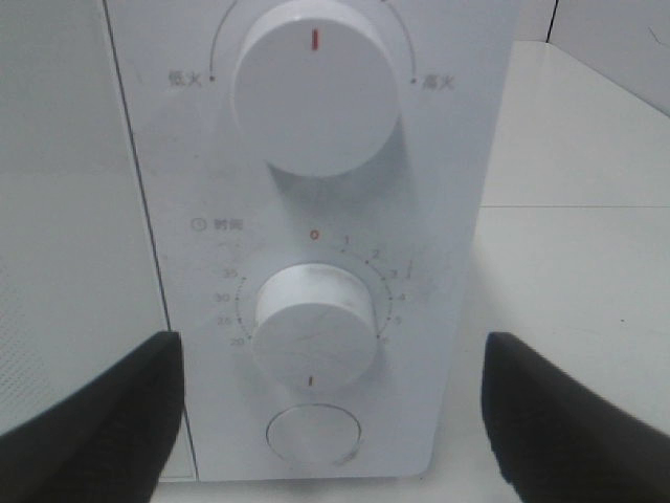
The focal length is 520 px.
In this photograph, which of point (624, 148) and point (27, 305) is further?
point (624, 148)

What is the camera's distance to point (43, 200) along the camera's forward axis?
14.4 cm

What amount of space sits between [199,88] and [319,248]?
56 mm

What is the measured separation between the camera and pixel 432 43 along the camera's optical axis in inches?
4.91

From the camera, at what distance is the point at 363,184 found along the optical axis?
0.470 feet

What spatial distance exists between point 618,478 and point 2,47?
0.483 feet

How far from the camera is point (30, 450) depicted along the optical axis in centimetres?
7.0

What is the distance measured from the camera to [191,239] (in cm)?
15.1

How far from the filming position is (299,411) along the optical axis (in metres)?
0.192

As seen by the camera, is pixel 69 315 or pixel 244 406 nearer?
pixel 69 315

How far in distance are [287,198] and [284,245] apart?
0.62 inches

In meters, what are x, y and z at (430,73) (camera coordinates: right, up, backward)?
(0.023, 0.039, -0.128)

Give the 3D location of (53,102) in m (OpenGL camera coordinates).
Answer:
(-0.069, 0.032, -0.130)

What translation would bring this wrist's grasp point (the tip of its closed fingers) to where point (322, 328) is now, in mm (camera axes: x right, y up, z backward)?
(-4, 4, -28)

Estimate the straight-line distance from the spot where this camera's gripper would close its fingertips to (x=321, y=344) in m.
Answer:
0.031

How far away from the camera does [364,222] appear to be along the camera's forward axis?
0.491 ft

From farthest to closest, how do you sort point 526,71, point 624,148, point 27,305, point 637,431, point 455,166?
point 526,71 > point 624,148 > point 27,305 > point 455,166 > point 637,431

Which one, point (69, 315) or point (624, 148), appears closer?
point (69, 315)

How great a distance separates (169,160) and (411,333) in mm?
94

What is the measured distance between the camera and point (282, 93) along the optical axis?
0.113 m

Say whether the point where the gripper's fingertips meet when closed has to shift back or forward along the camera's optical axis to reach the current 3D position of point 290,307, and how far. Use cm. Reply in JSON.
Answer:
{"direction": "forward", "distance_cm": 2.4}

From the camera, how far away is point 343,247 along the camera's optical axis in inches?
6.06

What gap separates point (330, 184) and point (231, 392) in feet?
0.291

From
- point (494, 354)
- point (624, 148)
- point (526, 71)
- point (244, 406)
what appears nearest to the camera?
point (494, 354)

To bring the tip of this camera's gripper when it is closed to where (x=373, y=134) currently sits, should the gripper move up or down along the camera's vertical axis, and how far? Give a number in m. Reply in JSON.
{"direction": "up", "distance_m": 0.053}

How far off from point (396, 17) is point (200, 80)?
0.160 feet

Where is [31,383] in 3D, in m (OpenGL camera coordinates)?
(-0.104, -0.052, -0.181)
